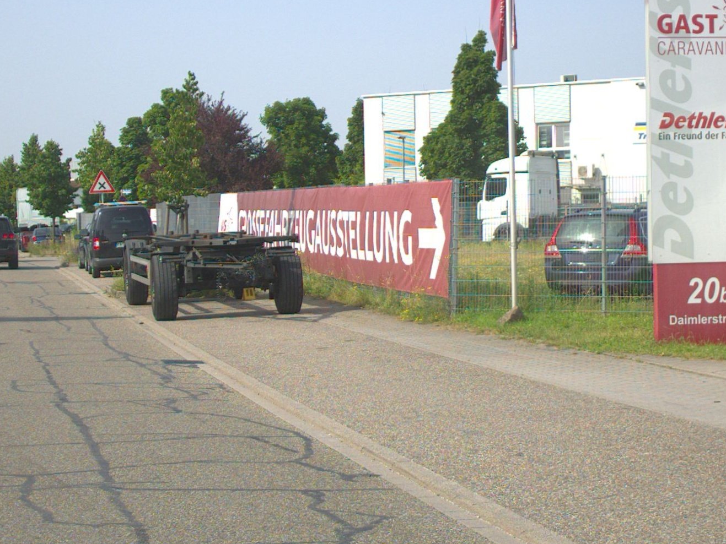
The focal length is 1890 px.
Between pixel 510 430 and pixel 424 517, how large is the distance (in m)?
3.71

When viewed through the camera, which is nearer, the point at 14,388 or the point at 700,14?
the point at 14,388

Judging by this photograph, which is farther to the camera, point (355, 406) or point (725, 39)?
point (725, 39)

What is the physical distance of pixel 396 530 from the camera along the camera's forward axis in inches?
395

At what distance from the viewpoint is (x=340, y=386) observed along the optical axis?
18.3 metres

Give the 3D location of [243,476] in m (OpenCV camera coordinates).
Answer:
(-0.77, 1.32, 12.26)

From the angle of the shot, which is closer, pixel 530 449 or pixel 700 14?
pixel 530 449

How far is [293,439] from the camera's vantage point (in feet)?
47.9

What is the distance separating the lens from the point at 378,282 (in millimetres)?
32787

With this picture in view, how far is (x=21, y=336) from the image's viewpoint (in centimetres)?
2716

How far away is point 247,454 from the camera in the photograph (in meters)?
13.4

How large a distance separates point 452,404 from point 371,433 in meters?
1.96

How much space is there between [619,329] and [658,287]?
2.45 meters

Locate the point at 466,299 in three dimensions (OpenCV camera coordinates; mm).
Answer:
(1492, 393, 27219)

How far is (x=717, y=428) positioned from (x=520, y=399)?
2.80 metres

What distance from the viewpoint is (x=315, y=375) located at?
64.5 feet

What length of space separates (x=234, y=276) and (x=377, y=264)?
2.73m

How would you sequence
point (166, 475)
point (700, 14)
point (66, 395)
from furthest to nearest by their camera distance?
point (700, 14)
point (66, 395)
point (166, 475)

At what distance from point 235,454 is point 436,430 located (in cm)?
180

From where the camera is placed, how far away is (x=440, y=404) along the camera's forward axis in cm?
1631

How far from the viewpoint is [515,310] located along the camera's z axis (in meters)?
26.3

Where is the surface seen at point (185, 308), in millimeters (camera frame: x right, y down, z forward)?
(-2873, 577, 30515)

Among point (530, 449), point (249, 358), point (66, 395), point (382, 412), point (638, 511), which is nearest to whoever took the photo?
point (638, 511)
